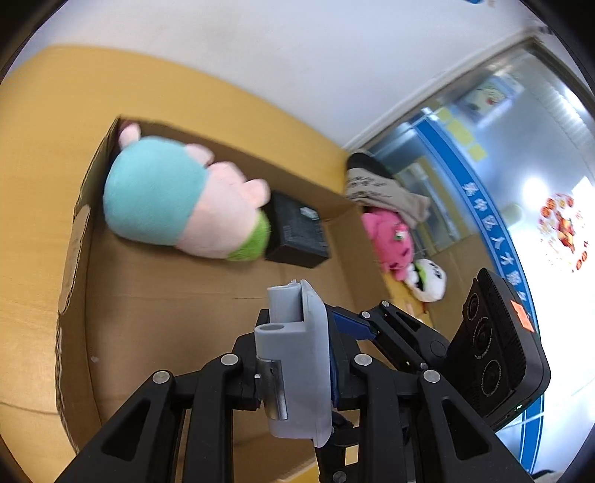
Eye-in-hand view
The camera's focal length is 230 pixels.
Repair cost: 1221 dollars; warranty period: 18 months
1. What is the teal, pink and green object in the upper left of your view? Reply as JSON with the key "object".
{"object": "plush toy"}
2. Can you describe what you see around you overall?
I see an open cardboard box on a yellowish wooden surface, with a colorful soft toy and a small black box inside it. My black gripper is in the foreground with a light grey object between its fingers. To the right are some more soft items and a glass panel with a blue decorated stripe.
3. Depth to the small black carton at 297,234, please. Answer in cm.
Its depth is about 32.6 centimetres.
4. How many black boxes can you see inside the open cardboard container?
One black box
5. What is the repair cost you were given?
1221 dollars
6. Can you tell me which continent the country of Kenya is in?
Kenya is in Africa.
